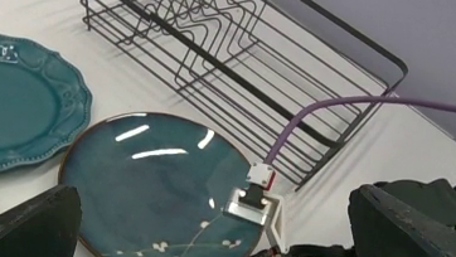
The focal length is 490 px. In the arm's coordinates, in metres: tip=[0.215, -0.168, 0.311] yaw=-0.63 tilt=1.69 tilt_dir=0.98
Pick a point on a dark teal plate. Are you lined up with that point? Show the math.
Dark teal plate: at (155, 178)
Going straight down, the gripper lands: below the picture
Offset right in the picture ≈ 0.019 m
Offset up in the picture ≈ 0.254 m
Picture right, in the arm's axes = (cos(yaw), sin(yaw)) = (cos(-0.63), sin(-0.63)) = (0.808, -0.589)
Picture up, in the arm's axes = (-sin(yaw), cos(yaw)) = (0.589, 0.808)
Move = offset right × picture right + offset up × picture up = 0.019 × (0.808, -0.589) + 0.254 × (0.589, 0.808) = (0.165, 0.194) m
Target = tip + move = (0.215, -0.168) + (0.165, 0.194) = (0.380, 0.026) m
Distance to move = √(0.165² + 0.194²) = 0.255 m
Lined up (within 0.02 m)? 0.255 ≥ 0.02, so no
